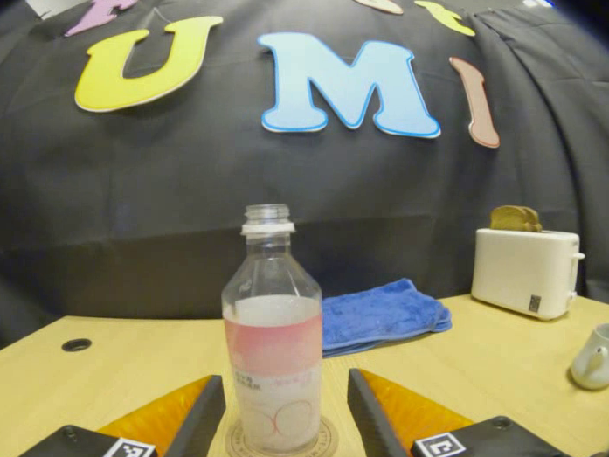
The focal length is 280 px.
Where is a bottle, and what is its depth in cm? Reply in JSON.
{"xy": [271, 294], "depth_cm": 15.2}
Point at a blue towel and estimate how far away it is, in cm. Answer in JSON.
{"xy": [387, 314], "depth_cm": 42.5}
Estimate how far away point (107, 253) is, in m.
0.479
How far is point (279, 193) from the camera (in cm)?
49.1
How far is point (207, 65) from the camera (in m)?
0.438
